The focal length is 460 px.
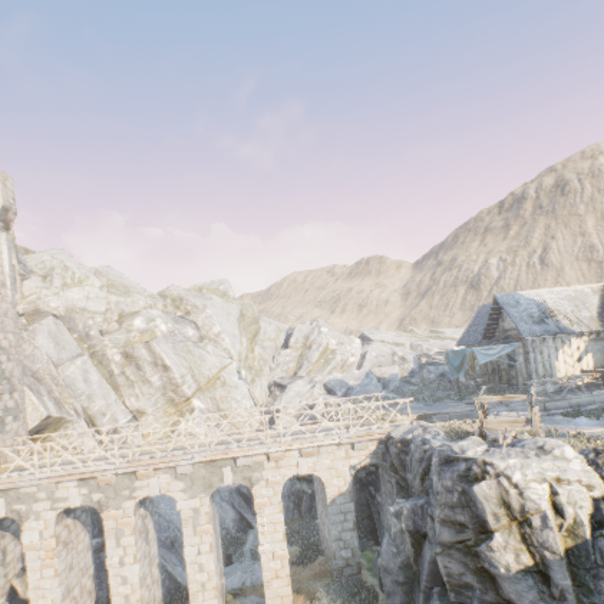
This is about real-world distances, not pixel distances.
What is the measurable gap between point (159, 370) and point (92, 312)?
6706mm

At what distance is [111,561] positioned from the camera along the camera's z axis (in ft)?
56.1

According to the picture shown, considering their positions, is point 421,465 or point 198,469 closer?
point 421,465

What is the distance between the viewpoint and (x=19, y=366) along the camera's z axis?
23616 mm

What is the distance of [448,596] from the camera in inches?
500

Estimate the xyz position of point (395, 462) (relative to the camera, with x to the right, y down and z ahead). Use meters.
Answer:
(3.68, 6.44, 17.54)

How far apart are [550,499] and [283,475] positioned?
1071 cm

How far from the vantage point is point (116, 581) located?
17.0m

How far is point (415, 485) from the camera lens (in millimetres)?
15534

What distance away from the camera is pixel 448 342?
4811 cm

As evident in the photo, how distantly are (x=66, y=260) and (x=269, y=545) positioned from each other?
97.2 ft

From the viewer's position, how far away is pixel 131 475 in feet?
58.2

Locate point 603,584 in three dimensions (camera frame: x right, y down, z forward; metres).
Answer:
(6.34, 5.98, 9.05)

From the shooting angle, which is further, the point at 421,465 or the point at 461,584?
the point at 421,465

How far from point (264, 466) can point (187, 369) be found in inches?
729

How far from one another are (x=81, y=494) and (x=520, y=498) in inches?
624

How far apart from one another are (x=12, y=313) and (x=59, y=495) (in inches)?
432

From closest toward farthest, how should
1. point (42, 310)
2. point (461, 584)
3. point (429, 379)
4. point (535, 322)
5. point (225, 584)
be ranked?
point (461, 584) < point (225, 584) < point (535, 322) < point (42, 310) < point (429, 379)

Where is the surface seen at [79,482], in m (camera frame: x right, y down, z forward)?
(-8.82, 7.25, 17.47)

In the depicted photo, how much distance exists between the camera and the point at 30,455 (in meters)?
23.3

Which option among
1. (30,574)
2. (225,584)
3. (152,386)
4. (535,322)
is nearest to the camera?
(30,574)

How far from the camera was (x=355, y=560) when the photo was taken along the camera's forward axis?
718 inches

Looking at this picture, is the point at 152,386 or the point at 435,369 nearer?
the point at 152,386
